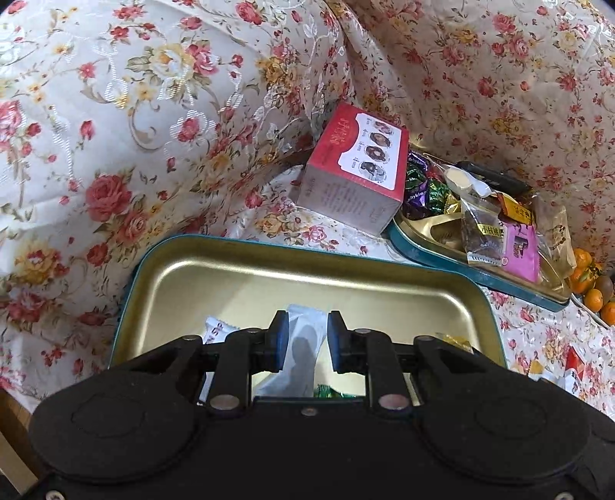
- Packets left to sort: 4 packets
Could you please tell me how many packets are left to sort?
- 4 packets
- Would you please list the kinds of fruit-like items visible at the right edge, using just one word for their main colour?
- Orange
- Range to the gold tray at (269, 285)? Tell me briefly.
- 23.8 cm, roughly.
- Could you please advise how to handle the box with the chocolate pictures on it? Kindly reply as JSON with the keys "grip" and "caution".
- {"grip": "hold it gently by two opposite sides", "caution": "avoid squeezing hard, as the box could be crushed"}
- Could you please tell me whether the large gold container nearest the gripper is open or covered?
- Open, with no lid on
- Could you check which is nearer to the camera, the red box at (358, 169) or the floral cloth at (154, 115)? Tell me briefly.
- The floral cloth, I think.
